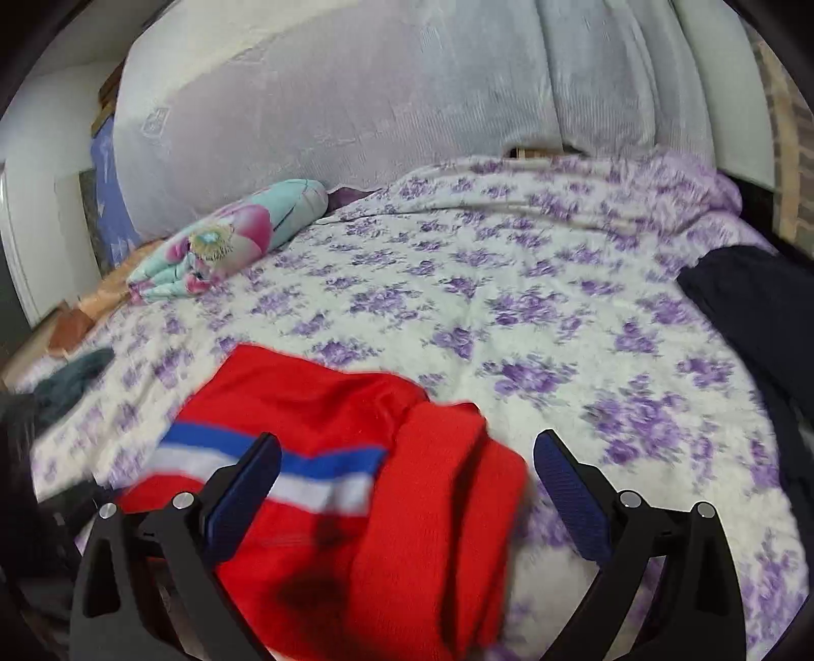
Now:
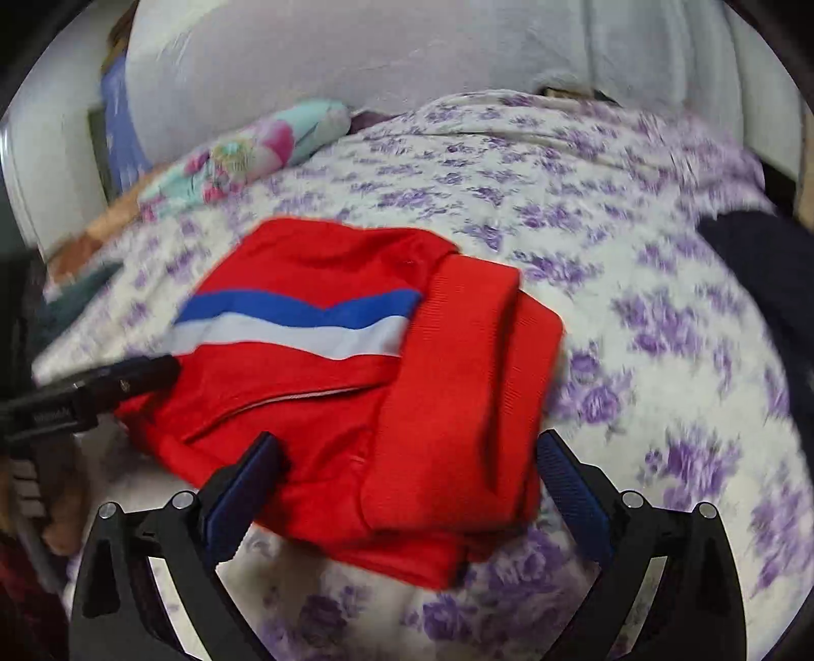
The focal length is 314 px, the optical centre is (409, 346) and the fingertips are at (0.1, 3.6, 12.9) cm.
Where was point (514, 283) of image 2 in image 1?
[476, 434]
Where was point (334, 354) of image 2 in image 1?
[307, 508]
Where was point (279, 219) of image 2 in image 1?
[252, 347]
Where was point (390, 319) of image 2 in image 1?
[358, 477]
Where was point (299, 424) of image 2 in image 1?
[278, 574]
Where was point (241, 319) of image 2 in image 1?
[221, 459]
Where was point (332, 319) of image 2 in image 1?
[304, 469]
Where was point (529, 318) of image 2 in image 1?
[491, 466]
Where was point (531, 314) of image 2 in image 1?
[494, 462]
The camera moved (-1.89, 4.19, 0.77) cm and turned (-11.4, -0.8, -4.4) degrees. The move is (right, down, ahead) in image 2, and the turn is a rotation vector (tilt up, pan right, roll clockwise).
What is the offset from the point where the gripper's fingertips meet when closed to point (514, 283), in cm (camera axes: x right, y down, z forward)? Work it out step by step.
Match in image 1: (476, 434)
Lens distortion: too large to triangulate
Depth by eye ≈ 12.9 cm
Right of the camera ≈ 4.6 cm
Down from the camera ≈ -2.7 cm
From the fingertips = (right, down, depth) - fingertips = (4.6, -2.7, 12.9) - (0.1, 3.6, 12.9) = (4.5, -6.3, 0.0) cm
If I closed now, would that point be between the fingertips? no
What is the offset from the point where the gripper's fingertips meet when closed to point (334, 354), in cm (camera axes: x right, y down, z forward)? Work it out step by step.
Match in image 1: (307, 508)
Lens distortion: too large to triangulate
Depth by eye ≈ 12.9 cm
Right of the camera = (x - centre x) · depth / focal length = (334 - 409) · 12.9 / 314 = -3.1 cm
Down from the camera = (y - centre y) · depth / focal length = (354 - 346) · 12.9 / 314 = 0.3 cm
From the fingertips = (right, down, depth) - fingertips = (-3.1, 0.3, 12.9) - (0.1, 3.6, 12.9) = (-3.2, -3.3, 0.0) cm
If I closed now, would that point be between the fingertips? no
